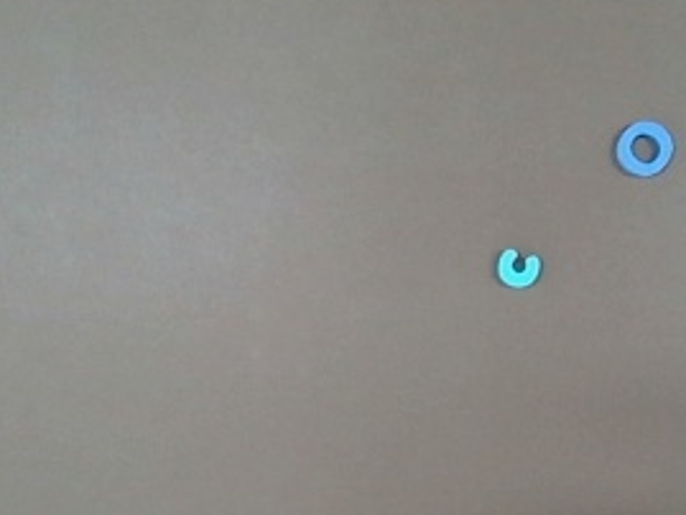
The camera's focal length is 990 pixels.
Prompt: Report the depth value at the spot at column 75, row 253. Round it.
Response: 25 inches

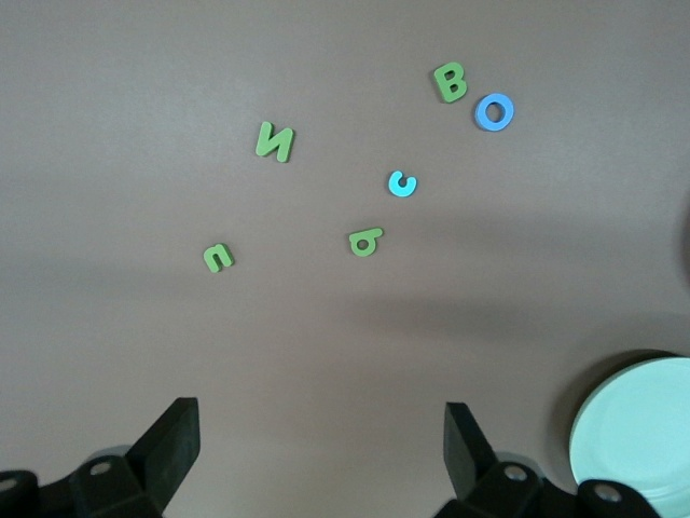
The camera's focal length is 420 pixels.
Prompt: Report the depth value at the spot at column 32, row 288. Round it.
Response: 17 inches

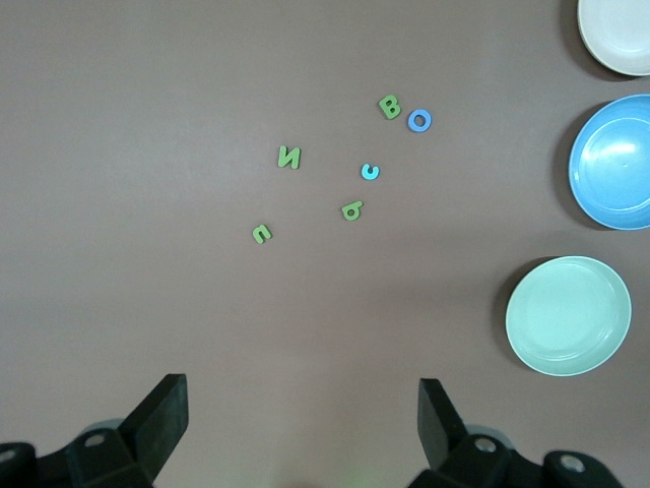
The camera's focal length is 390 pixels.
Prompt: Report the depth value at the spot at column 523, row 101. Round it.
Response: 23 inches

